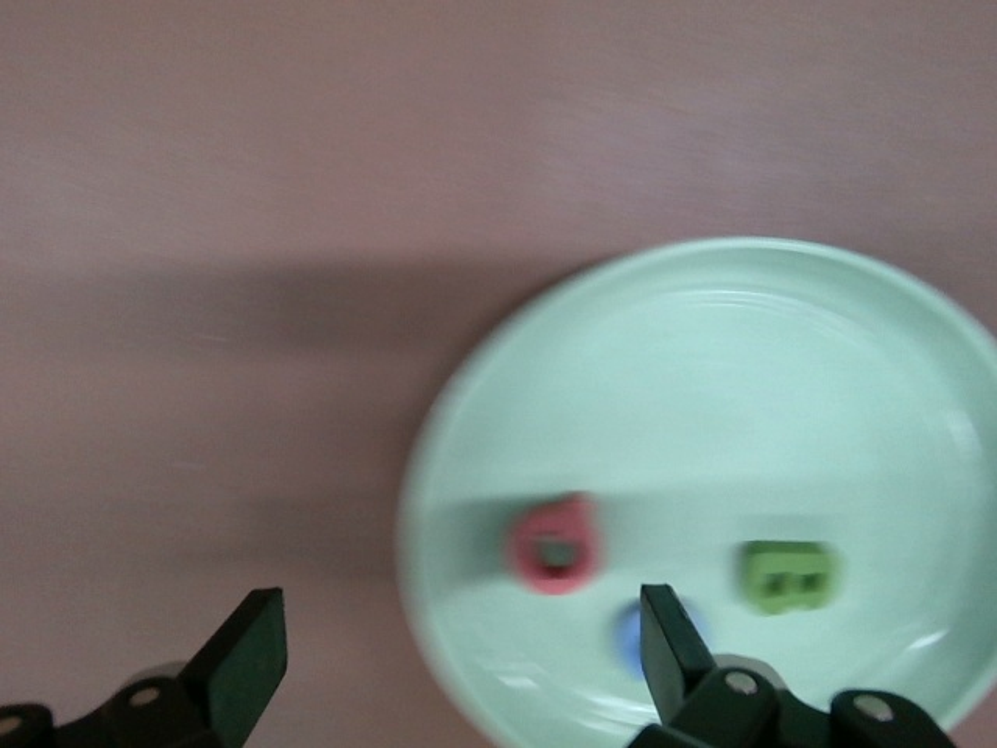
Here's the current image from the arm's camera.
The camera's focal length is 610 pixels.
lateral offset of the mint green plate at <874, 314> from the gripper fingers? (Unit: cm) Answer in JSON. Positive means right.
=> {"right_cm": 12.2}
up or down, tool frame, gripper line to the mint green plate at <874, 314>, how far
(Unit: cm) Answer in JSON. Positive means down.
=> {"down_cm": -7.6}
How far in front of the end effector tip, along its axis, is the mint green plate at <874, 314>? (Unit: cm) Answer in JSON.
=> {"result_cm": 2.2}
